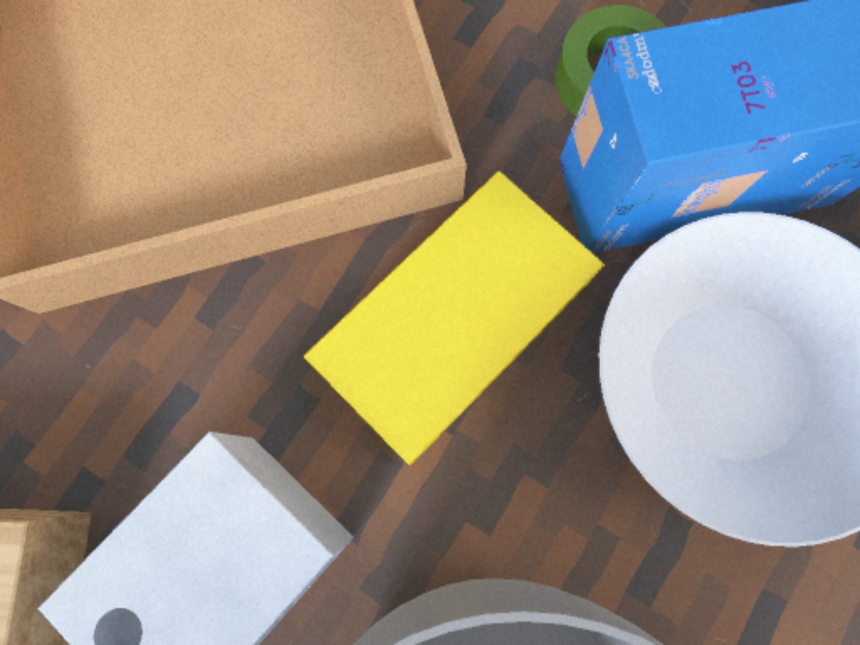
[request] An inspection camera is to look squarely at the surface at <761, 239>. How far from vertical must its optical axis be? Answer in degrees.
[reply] around 50°
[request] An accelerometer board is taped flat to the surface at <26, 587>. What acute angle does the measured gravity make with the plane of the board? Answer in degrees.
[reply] around 0°
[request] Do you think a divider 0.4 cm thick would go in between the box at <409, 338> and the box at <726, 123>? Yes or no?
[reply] yes
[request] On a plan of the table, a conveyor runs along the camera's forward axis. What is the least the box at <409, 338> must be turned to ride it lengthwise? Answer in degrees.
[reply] around 48°
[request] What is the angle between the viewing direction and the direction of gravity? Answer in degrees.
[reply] around 13°
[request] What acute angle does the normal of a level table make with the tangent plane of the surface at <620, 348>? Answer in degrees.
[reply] around 43°
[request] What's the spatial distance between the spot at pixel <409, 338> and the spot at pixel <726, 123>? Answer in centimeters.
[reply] around 13.9 cm
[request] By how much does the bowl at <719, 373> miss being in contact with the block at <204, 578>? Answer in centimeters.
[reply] around 11.3 cm
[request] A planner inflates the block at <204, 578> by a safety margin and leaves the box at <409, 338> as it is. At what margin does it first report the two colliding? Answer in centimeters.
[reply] around 3.9 cm
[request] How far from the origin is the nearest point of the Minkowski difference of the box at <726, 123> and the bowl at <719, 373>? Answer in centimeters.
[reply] around 0.5 cm
